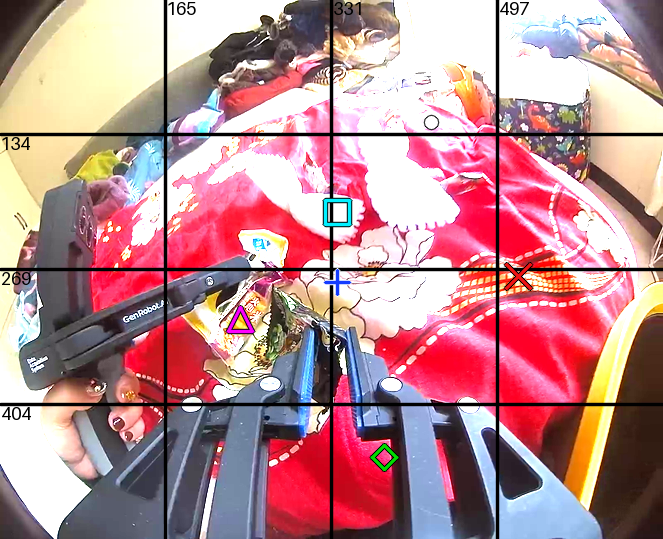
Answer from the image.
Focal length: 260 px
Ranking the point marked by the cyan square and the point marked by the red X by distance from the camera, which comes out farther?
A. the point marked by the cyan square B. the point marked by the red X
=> A.
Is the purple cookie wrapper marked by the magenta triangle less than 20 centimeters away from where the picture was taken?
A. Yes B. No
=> A.
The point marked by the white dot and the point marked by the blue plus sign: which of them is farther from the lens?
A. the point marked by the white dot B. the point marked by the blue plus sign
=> A.
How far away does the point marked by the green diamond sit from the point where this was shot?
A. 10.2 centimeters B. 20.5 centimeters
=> A.
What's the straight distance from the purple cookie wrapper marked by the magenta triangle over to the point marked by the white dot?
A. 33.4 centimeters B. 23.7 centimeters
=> A.
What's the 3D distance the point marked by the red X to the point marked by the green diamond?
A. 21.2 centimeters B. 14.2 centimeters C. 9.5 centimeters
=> B.
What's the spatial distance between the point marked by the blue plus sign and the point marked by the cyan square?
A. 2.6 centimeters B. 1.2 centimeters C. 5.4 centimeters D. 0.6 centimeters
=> C.
